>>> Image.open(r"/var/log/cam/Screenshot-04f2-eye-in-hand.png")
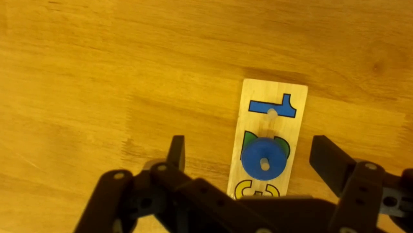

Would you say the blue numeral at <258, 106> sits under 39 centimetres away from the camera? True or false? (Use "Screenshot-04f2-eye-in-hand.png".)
True.
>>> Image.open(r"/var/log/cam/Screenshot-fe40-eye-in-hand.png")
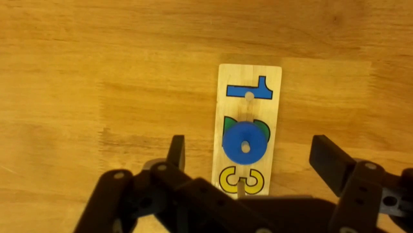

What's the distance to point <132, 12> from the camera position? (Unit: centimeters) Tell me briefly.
21.0 centimetres or so.
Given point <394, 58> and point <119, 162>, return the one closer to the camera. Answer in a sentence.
I'd say point <394, 58>.
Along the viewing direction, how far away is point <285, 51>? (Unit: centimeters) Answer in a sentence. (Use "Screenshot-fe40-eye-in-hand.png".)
That's 20.3 centimetres.
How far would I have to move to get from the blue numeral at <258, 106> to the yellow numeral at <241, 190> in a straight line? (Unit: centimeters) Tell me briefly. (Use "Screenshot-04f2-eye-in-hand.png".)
About 8.3 centimetres.
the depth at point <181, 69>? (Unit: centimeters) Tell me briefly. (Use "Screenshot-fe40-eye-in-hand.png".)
About 21.5 centimetres from the camera.
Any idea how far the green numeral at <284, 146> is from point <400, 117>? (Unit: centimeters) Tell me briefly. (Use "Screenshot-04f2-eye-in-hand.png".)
roughly 9.5 centimetres
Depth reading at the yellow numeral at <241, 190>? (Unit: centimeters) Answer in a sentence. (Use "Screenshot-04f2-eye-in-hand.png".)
It's roughly 22.8 centimetres from the lens.
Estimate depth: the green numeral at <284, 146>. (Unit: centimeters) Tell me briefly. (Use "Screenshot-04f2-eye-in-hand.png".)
Around 21.1 centimetres.
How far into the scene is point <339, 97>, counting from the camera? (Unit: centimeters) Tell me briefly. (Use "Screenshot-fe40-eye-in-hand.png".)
20.5 centimetres or so.
